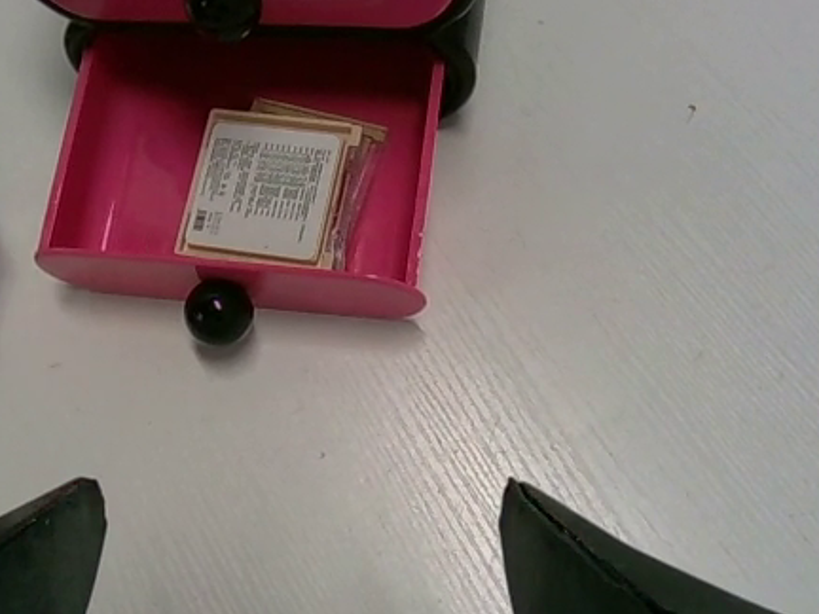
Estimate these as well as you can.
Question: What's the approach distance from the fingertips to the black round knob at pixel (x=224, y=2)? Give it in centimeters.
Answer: In the gripper's forward direction, the gap from the tips to the black round knob at pixel (x=224, y=2) measures 21.8cm.

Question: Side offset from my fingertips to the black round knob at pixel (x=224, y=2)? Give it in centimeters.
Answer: The TCP must translate sideways to align with the black round knob at pixel (x=224, y=2), by 3.6cm to the left.

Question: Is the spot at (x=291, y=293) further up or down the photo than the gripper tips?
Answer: In the photo, the spot at (x=291, y=293) appears further up.

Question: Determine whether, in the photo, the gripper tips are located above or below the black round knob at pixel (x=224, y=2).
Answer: The gripper tips appear below the black round knob at pixel (x=224, y=2) in the photo.

